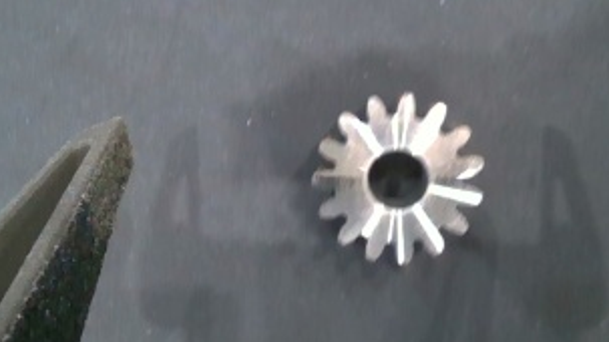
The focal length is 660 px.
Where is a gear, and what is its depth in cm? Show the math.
Pixel: (398, 182)
Edges: (340, 121), (450, 232)
Span in the image = sqrt((450 - 340)**2 + (232 - 121)**2) = 156 px
Actual span ~ 3.9 cm
Depth = focal length * actual span / span in the image = 660 * 3.9 / 156 = 16.5 cm
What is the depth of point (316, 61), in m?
0.184
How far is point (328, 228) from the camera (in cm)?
18.8
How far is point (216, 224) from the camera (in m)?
0.190
